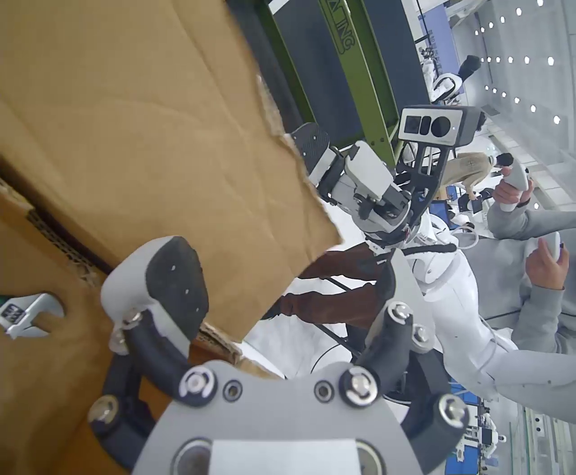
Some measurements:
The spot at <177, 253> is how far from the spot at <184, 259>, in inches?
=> ~0.2 inches
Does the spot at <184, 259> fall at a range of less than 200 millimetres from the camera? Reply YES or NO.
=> YES
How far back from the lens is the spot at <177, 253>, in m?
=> ~0.101 metres
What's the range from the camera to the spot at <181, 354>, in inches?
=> ~2.8 inches
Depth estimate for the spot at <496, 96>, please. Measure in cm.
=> ~445.3 centimetres
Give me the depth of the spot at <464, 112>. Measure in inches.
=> ~6.9 inches
